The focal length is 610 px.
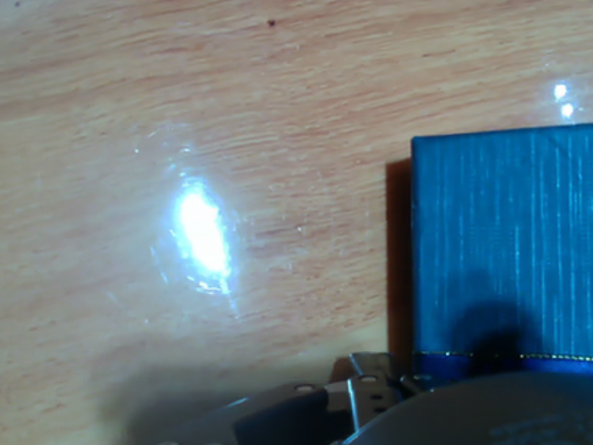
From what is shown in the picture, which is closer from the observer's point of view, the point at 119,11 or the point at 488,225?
the point at 488,225

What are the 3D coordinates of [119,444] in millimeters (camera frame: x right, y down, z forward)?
(-61, 77, 210)

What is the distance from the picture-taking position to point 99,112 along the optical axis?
223 mm

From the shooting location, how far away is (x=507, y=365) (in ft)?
0.639

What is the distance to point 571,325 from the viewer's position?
0.192 m

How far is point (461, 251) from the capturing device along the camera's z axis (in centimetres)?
20.4

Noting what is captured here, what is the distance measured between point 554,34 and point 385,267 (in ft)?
0.402

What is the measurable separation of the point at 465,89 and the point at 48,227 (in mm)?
170

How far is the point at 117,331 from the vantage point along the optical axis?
21.5cm

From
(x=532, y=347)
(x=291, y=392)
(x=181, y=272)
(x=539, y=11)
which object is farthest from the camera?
(x=539, y=11)

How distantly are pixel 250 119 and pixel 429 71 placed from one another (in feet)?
0.247

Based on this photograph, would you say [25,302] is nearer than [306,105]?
Yes

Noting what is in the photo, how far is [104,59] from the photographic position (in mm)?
226

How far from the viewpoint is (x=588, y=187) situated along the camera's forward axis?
195 millimetres

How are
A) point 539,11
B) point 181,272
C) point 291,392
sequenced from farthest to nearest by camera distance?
1. point 539,11
2. point 181,272
3. point 291,392

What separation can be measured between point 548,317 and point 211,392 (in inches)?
4.52

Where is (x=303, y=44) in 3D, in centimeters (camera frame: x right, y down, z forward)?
(0.3, -6.9, 24.1)

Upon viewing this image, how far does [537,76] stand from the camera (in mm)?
259

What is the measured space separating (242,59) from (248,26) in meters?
0.013

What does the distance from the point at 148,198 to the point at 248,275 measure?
4.6cm

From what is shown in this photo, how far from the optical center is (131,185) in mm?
222

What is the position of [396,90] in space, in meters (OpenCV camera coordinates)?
(0.039, -0.052, 0.246)

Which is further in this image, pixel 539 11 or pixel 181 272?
pixel 539 11
